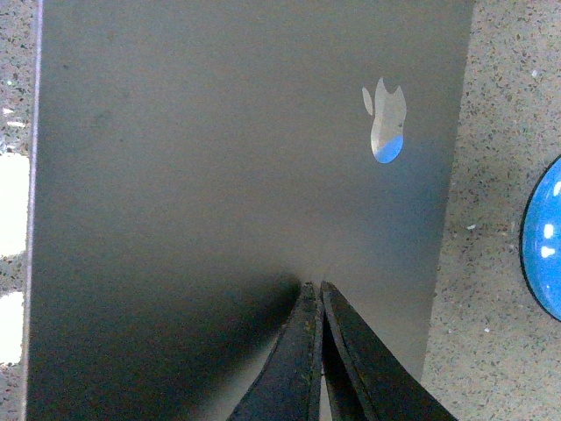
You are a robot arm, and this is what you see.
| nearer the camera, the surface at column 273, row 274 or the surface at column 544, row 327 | The surface at column 273, row 274 |
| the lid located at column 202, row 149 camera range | 7.5 centimetres |
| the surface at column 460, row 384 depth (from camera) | 24.4 centimetres |
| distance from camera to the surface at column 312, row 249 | 10.5 centimetres |
